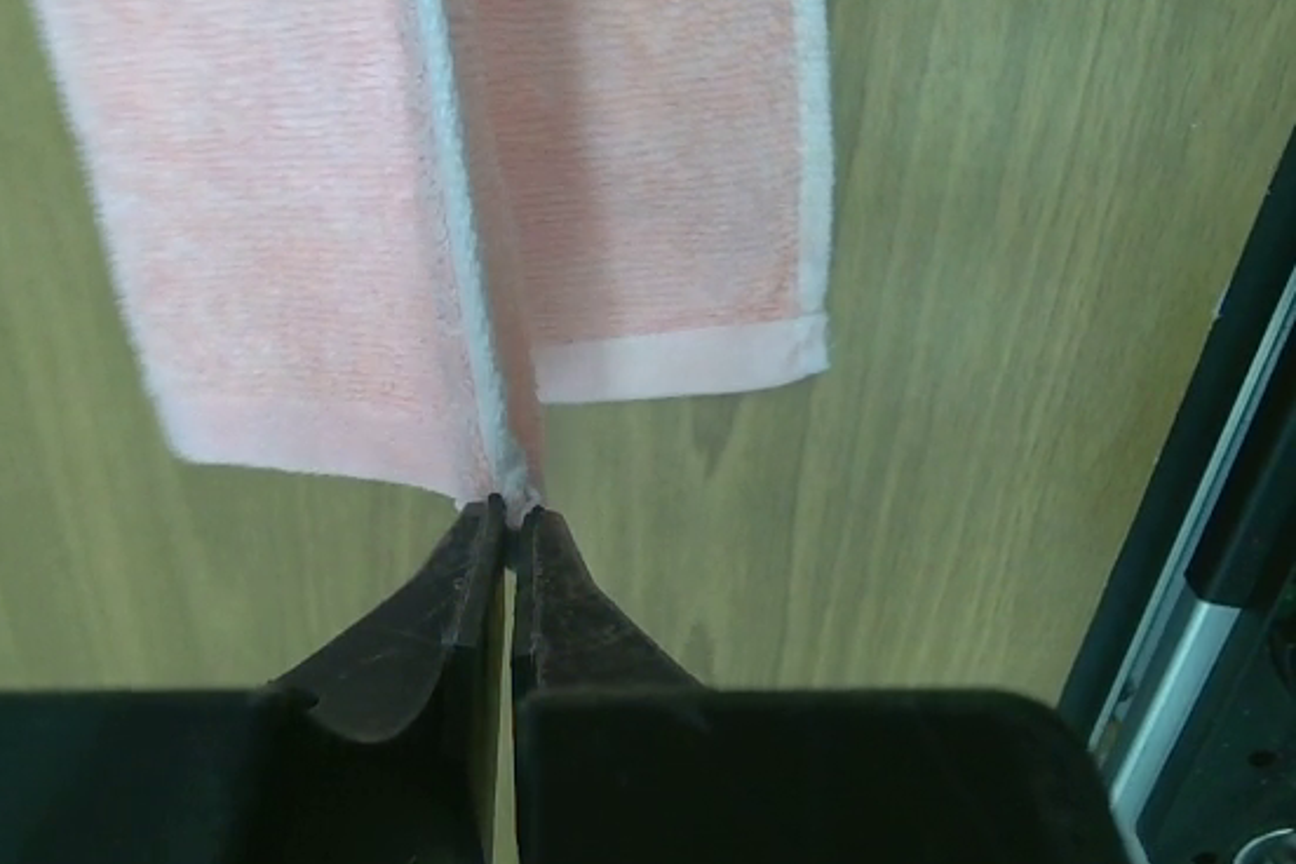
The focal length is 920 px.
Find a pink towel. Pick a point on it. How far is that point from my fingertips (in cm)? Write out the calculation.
Where the fingertips would meet: pixel (515, 524), depth ~ 14.9 cm
Pink towel: pixel (454, 130), depth ~ 19.5 cm
Forward = object depth - fingertip depth = 19.5 - 14.9 = 4.6 cm
Right of the fingertips ~ -1.5 cm
Down from the fingertips ~ -7.9 cm
Total distance = sqrt(forward**2 + right**2 + down**2) = sqrt(4.6**2 + (-1.5)**2 + (-7.9)**2) = 9.3 cm
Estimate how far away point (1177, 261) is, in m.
0.194
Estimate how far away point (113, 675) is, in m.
0.310
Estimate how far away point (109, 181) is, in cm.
22.2
